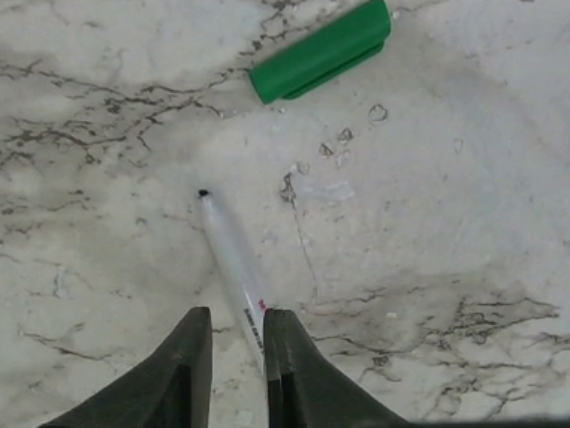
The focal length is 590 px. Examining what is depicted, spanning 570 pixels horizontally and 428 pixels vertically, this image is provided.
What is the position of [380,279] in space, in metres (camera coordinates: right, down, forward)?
(0.032, 0.022, 0.198)

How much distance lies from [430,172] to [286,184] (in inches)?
1.82

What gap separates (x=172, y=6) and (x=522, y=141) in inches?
4.55

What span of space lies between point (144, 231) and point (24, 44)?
2.45 inches

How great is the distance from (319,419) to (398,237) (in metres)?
0.124

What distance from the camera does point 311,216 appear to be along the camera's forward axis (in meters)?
0.188

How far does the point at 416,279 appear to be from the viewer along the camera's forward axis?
7.88 inches

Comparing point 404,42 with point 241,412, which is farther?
point 241,412

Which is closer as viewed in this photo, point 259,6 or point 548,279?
point 259,6

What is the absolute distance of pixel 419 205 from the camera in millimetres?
193

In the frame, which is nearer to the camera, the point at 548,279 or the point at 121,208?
the point at 121,208

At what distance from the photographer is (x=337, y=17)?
0.172 m

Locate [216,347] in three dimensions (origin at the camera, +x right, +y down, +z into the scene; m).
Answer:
(-0.023, 0.045, 0.196)

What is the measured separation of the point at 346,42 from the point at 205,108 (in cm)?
4.4

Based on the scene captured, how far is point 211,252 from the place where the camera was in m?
0.186

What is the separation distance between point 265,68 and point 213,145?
28 millimetres

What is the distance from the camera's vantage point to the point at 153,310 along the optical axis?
189mm

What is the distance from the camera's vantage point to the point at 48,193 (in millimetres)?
173

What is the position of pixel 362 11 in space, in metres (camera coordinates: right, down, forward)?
(0.021, -0.055, 0.165)

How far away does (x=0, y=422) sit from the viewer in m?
0.192

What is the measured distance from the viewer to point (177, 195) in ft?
0.588
